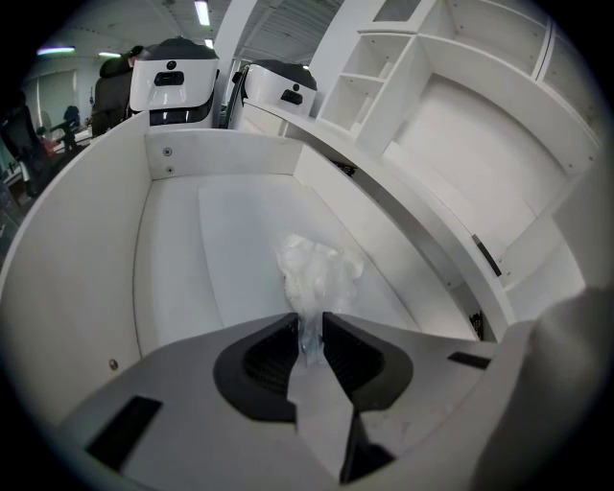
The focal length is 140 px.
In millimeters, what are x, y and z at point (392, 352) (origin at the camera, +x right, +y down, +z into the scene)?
(37, 49, 51)

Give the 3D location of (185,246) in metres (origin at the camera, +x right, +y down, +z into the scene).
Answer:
(-0.127, 0.003, 0.121)

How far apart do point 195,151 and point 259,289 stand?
0.770 feet

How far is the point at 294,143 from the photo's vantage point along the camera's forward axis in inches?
10.15

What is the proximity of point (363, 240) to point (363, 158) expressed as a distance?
0.381ft

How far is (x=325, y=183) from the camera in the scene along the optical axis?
0.25m

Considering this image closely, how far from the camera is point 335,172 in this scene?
0.23 metres

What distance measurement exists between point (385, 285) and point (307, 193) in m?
0.21

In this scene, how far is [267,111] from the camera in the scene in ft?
0.90

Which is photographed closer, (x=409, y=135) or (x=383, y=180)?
(x=383, y=180)

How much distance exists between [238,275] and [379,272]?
179mm

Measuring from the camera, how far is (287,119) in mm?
217

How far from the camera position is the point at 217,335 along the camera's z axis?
6.3 centimetres

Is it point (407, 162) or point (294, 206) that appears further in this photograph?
point (407, 162)

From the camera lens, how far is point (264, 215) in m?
0.19

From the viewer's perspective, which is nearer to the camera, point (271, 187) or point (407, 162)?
point (271, 187)

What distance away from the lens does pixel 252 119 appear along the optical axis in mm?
346

